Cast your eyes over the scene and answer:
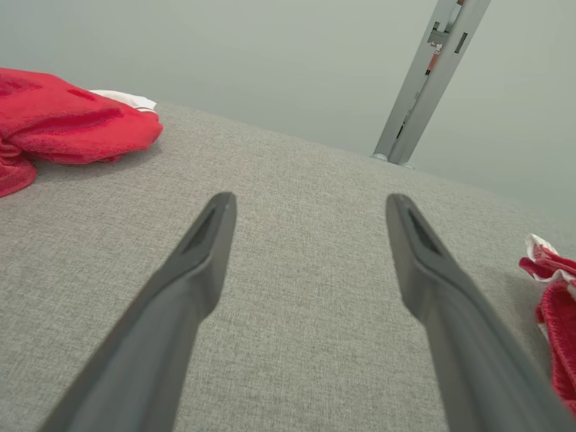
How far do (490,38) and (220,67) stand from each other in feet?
1.54

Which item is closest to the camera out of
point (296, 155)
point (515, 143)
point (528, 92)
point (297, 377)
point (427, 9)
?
point (297, 377)

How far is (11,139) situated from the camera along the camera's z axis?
0.764 feet

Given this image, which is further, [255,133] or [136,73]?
[136,73]

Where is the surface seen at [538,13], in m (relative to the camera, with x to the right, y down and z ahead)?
(0.410, -0.330, 0.560)

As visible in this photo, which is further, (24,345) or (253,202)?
(253,202)

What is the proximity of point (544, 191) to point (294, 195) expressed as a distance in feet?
2.27

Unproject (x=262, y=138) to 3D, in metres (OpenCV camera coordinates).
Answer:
(-0.027, -0.085, 0.401)

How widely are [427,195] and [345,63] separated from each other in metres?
0.35

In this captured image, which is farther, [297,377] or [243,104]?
[243,104]

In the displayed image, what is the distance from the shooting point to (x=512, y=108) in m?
0.66

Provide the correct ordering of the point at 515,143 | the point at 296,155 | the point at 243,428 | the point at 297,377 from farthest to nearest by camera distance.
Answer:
1. the point at 515,143
2. the point at 296,155
3. the point at 297,377
4. the point at 243,428

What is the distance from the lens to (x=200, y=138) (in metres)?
0.36

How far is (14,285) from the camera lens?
199mm

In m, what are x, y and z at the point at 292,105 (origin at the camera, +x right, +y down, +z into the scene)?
(0.009, -0.208, 0.683)

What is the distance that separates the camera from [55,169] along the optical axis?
273mm

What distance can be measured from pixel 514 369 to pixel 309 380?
150mm

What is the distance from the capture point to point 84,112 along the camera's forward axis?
0.26 meters

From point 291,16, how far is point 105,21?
320mm

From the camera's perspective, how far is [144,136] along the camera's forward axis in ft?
0.96

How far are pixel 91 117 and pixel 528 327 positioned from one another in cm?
34.7

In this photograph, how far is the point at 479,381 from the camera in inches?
2.49

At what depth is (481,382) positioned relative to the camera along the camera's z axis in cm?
6.3
